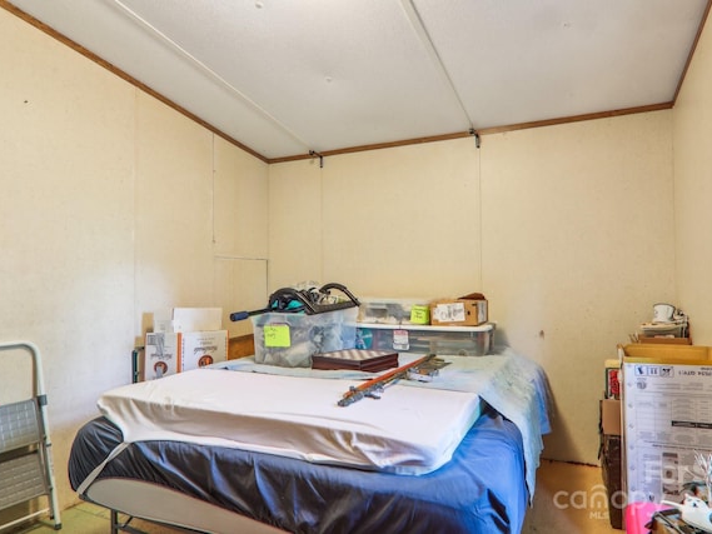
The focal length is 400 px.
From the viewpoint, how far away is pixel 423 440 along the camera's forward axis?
47.3 inches

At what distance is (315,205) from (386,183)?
736mm

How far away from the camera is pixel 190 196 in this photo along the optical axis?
3175mm

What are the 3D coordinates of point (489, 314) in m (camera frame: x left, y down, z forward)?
(-1.08, 0.38, 3.21)

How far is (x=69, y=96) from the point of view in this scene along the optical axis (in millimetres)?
2367

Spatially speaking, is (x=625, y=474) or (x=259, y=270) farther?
(x=259, y=270)

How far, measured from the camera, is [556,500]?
93.2 inches

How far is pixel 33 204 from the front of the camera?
2.20 meters

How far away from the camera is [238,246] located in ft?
12.1

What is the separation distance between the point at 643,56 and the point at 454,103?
112 centimetres

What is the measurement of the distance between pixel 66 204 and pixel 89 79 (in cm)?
76

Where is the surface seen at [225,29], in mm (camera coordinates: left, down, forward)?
(667, -1225, 2117)

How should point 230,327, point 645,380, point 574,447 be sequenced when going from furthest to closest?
point 230,327 > point 574,447 > point 645,380

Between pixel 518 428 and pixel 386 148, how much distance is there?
106 inches

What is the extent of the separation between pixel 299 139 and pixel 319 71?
1.11 metres

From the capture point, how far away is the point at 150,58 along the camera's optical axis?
243cm

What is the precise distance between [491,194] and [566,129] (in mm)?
723

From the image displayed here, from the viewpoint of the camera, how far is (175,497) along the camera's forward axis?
1.51 meters

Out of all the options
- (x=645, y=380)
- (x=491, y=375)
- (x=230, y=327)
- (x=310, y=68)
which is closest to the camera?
(x=645, y=380)

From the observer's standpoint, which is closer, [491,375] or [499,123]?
[491,375]

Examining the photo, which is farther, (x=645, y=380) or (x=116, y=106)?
(x=116, y=106)

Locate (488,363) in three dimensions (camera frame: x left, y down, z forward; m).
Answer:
(-0.81, 0.59, 2.42)

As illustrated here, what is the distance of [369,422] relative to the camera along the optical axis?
1.35 metres
